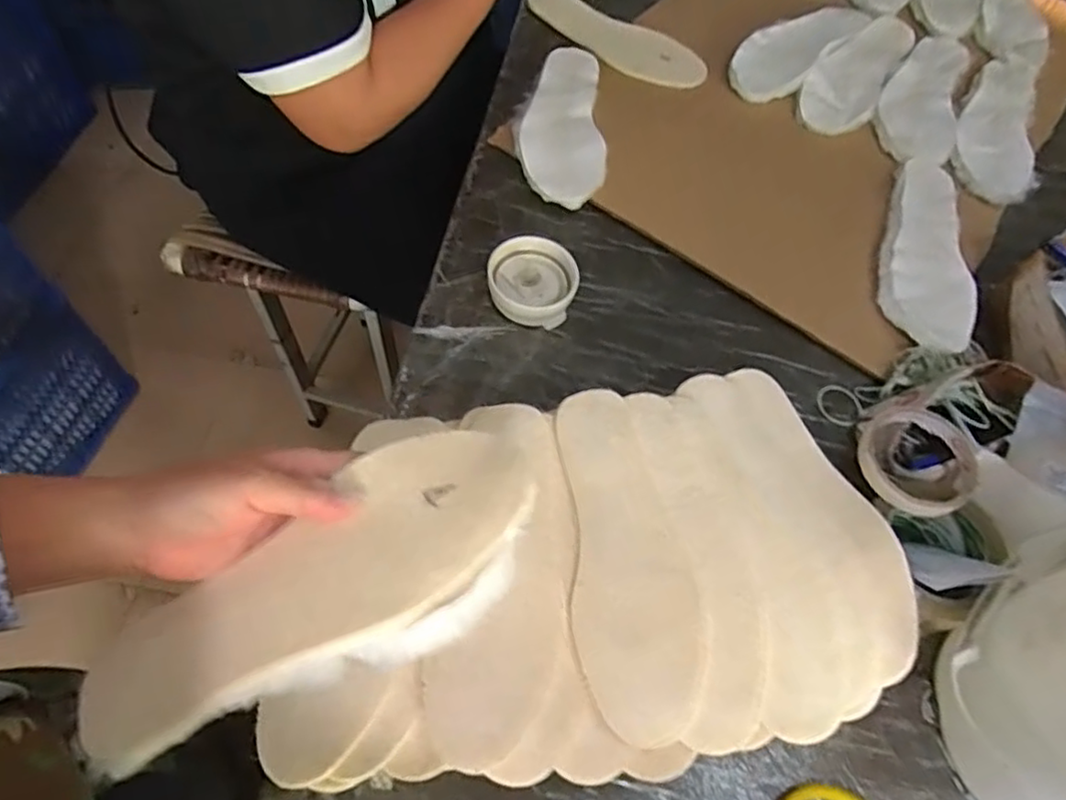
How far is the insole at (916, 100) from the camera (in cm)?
82.3
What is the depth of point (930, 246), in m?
0.694
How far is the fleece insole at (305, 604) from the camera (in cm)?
33.7
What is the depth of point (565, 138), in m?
0.730
